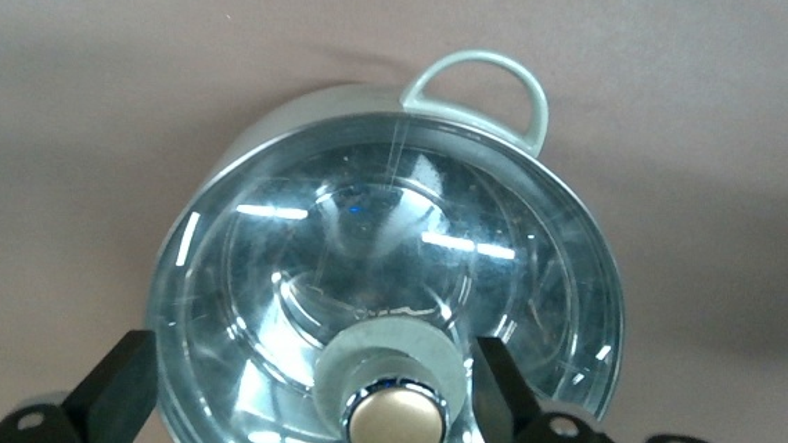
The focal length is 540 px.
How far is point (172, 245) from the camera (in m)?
0.255
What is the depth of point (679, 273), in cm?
40.5
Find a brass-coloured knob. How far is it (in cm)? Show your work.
Location: (392, 427)
Edge pixels: (347, 435), (443, 419)
Apparent size = √((443 - 347)² + (435 - 419)²) = 97 px
Actual size ≈ 3.8 cm
Distance = focal length × actual size / apparent size = 540 × 3.8 / 97 = 21.2 cm
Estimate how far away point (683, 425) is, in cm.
43.1
